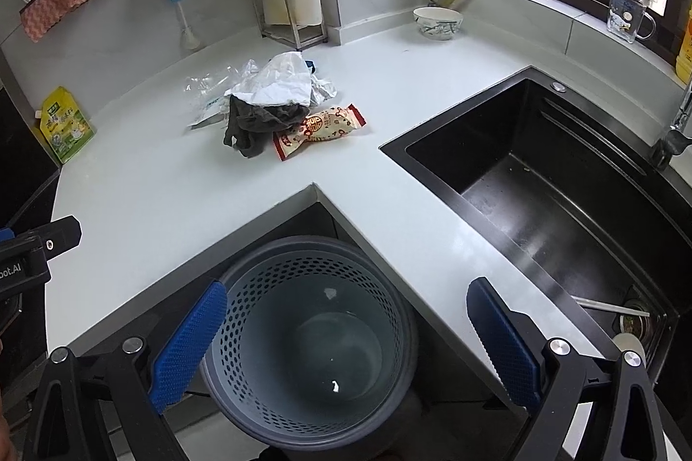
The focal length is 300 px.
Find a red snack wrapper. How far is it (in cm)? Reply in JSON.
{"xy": [327, 124], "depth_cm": 37.3}
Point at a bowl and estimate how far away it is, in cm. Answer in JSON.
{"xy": [438, 24], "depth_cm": 53.6}
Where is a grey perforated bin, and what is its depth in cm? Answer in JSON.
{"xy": [311, 357], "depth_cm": 49.0}
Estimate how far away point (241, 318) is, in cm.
39.6
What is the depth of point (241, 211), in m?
0.339
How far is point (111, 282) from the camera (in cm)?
29.2
